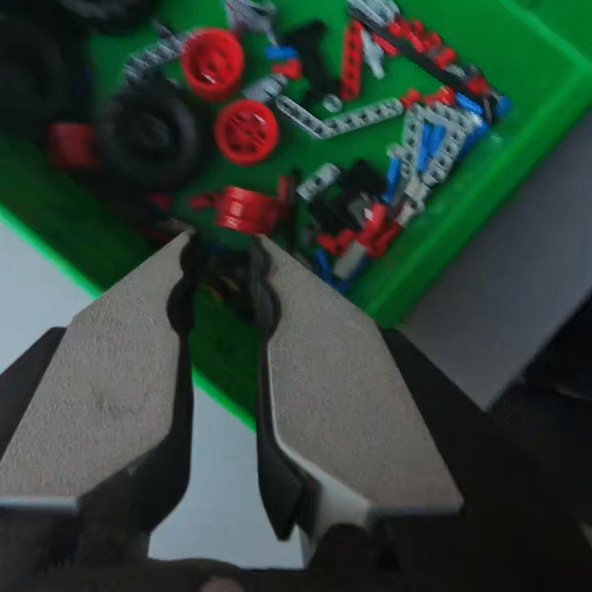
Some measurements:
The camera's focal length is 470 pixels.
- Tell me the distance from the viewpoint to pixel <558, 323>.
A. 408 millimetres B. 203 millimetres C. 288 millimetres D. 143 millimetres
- C
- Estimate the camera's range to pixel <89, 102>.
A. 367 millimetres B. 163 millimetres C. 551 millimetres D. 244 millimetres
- D
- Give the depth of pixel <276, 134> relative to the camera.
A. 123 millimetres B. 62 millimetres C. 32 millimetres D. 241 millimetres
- D
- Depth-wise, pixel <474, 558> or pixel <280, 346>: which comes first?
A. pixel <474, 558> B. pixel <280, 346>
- A
